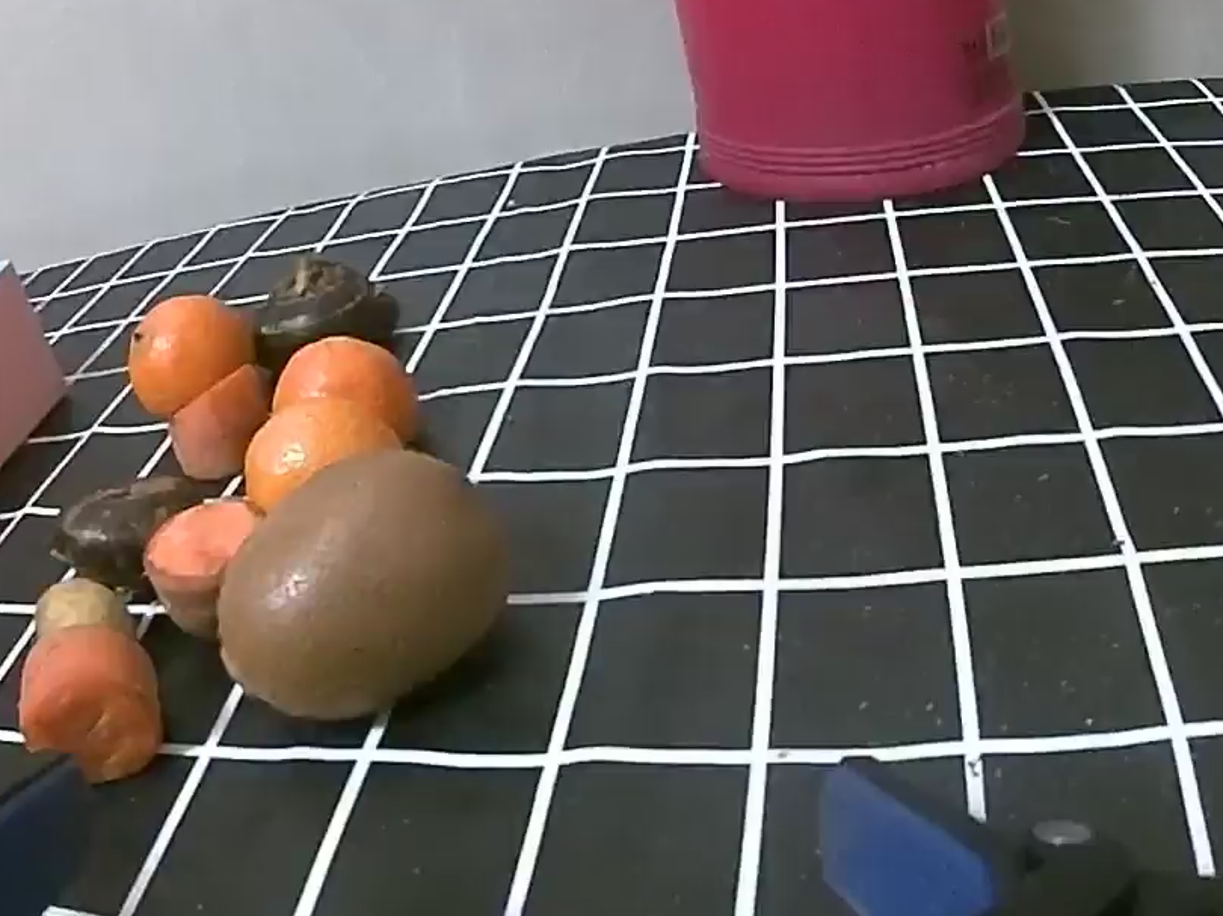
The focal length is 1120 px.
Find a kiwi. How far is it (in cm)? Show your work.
Pixel: (372, 580)
Endpoints: (231, 672), (485, 503)
Apparent size = √((485 - 231)² + (672 - 503)²) = 305 px
Actual size ≈ 6.0 cm
Distance from the camera = focal length · actual size / apparent size = 1120 · 6.0 / 305 = 22.0 cm
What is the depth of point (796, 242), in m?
0.355
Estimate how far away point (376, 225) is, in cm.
47.3
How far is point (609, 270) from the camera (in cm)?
37.2
